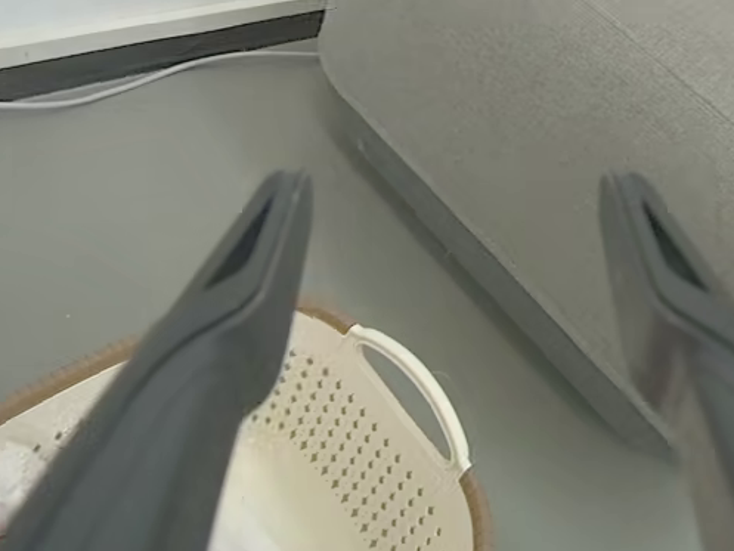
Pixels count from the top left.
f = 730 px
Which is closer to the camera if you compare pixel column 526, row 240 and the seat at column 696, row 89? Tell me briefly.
The seat at column 696, row 89 is closer to the camera.
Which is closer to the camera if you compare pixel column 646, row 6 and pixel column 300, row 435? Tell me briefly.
Pixel column 646, row 6 is closer to the camera.
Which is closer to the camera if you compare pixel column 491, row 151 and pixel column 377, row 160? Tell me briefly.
Pixel column 491, row 151 is closer to the camera.
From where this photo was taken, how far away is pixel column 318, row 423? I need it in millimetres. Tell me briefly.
Somewhere near 495 mm.
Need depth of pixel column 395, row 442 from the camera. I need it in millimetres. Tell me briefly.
The camera is 444 mm from pixel column 395, row 442.
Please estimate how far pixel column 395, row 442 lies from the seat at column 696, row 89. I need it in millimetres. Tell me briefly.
Just about 278 mm.
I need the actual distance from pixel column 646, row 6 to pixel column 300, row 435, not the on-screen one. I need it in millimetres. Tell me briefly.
It's about 363 mm.
